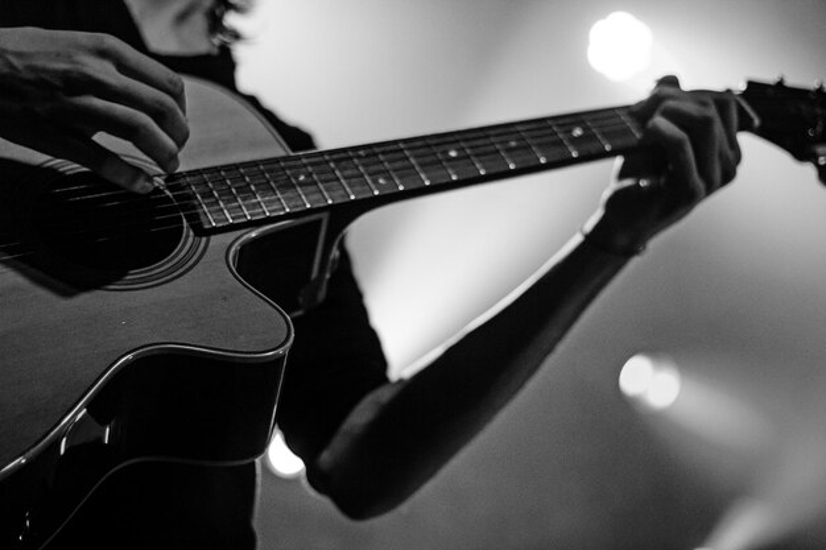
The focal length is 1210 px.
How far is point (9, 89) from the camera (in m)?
0.761
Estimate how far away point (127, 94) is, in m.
0.761
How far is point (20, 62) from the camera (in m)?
0.766
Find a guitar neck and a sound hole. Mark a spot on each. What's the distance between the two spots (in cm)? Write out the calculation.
Guitar neck: pixel (400, 166), depth ~ 84.8 cm
Sound hole: pixel (106, 226), depth ~ 77.2 cm
Gap across the image ~ 19.2 cm
Depth gap = 84.8 - 77.2 = 7.6 cm
Total distance = sqrt(gap across the image**2 + depth gap**2) = sqrt(19.2**2 + 7.6**2) = 20.6 cm
